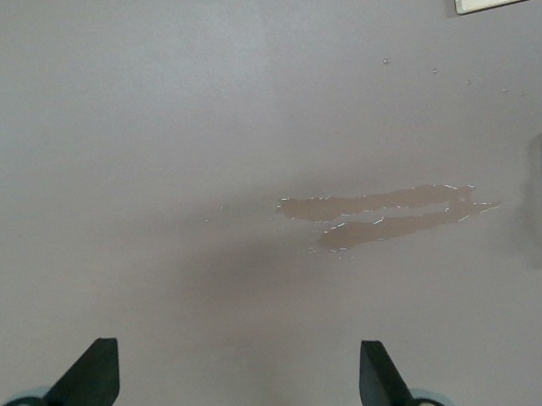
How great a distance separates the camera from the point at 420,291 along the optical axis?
61.8 cm

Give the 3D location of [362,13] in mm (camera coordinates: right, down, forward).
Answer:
(119, -247, 526)

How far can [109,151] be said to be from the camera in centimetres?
55.1

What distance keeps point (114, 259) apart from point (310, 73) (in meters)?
0.377

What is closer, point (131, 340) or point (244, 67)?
point (244, 67)

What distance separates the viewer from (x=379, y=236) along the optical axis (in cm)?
59.5

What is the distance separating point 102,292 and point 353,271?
0.368 metres

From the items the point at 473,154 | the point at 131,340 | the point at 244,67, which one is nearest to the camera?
the point at 244,67

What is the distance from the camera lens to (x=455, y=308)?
0.626 m

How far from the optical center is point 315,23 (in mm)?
527

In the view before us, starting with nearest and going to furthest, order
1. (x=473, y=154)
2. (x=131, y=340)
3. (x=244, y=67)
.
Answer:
(x=244, y=67)
(x=473, y=154)
(x=131, y=340)

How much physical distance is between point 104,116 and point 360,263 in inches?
16.24

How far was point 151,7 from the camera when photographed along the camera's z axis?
0.513 metres

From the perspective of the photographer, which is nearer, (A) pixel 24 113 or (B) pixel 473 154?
(A) pixel 24 113

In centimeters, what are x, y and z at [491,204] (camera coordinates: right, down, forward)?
(31.9, 0.2, 59.2)

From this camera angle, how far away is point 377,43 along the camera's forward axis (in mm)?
536

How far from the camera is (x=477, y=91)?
556 millimetres

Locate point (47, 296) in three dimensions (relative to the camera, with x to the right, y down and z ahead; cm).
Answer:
(-32.7, 13.7, 59.4)

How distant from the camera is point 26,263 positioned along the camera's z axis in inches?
22.87

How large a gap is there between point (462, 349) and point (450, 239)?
0.183 m

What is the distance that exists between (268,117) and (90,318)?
0.393m

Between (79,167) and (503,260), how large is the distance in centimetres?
62.4
